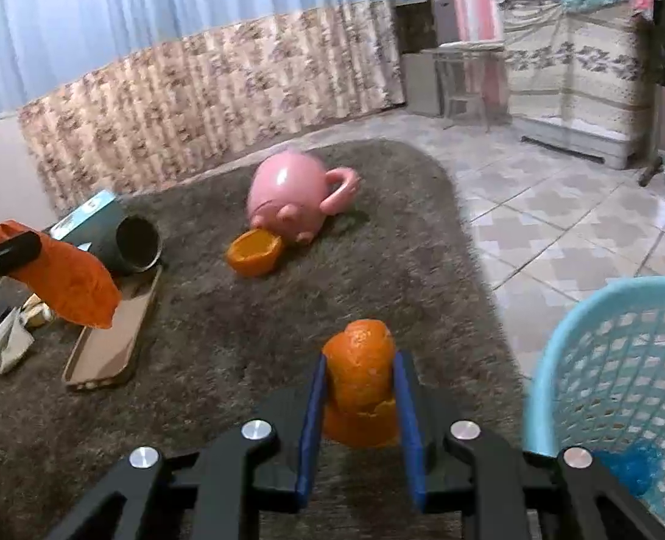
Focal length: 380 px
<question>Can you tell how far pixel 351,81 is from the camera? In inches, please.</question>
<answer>~104.2 inches.</answer>
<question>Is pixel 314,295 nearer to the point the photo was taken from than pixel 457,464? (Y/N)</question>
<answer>N.</answer>
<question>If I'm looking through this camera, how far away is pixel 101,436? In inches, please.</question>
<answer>~7.8 inches.</answer>
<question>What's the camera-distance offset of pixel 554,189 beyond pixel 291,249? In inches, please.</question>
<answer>~40.3 inches.</answer>
